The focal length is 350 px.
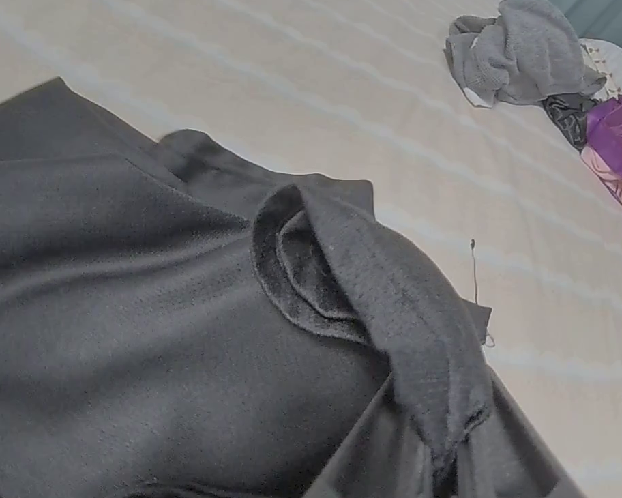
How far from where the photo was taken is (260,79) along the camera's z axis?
0.257 meters

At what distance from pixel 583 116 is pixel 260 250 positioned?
1.668ft

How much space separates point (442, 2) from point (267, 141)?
49.3cm

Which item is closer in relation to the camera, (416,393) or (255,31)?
(416,393)

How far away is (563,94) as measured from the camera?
0.395m

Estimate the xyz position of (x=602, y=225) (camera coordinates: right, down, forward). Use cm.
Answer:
(33.3, -1.6, 31.7)

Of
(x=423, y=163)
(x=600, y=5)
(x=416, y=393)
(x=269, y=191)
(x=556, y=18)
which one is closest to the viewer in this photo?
(x=416, y=393)

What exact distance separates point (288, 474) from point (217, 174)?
0.148m

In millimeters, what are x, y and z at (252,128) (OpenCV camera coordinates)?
(-42, -77, 234)

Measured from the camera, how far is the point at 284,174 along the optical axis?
22.0 centimetres

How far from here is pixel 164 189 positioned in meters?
0.165

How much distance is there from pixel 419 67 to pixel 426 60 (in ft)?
0.096

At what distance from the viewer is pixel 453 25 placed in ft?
1.394

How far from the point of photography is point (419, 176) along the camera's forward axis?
0.260m

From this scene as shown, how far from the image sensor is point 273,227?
0.168 metres

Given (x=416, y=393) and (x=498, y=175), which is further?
(x=498, y=175)

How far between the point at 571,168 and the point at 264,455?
45.0cm

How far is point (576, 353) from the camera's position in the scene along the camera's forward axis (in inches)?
8.62

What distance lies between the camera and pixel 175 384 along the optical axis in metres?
0.141

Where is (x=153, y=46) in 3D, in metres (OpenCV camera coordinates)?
(-0.125, -0.138, 0.239)

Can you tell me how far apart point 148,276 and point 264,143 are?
11.4 cm

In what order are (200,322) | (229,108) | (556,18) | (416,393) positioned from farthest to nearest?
(556,18)
(229,108)
(200,322)
(416,393)

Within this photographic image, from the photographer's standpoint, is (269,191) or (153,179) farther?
(269,191)
